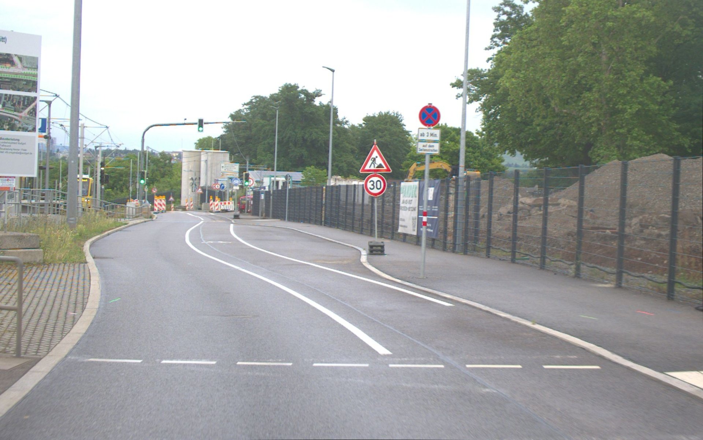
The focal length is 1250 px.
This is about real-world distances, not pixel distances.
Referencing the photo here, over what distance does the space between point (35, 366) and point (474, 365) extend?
12.8 ft

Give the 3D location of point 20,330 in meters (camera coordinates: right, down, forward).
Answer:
(-3.52, 1.22, 13.46)

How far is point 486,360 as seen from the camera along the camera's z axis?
1173cm

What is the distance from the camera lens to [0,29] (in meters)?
25.8

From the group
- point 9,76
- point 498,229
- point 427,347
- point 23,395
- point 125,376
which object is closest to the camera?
point 23,395

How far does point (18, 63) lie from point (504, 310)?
13838 millimetres

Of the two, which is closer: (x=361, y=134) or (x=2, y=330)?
(x=2, y=330)

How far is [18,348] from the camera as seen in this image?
39.1 ft

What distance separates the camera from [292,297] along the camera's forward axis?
18891mm

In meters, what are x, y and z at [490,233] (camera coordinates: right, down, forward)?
(3.64, 0.45, 32.27)

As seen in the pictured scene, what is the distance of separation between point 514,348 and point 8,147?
16342mm

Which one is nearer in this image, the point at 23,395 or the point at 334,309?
the point at 23,395

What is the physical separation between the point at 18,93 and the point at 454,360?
16.8 meters

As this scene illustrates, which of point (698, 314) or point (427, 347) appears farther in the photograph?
point (698, 314)

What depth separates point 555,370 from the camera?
1124cm

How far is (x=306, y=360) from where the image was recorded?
38.6 ft

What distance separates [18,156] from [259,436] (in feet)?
64.1

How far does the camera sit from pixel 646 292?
65.7 feet

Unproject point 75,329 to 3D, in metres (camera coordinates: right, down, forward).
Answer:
(-3.04, 1.25, 13.98)

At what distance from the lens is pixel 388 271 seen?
24883 millimetres

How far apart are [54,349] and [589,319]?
6623mm

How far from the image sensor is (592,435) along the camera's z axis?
818 cm

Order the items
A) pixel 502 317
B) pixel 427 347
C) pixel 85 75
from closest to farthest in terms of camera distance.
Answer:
pixel 427 347
pixel 502 317
pixel 85 75
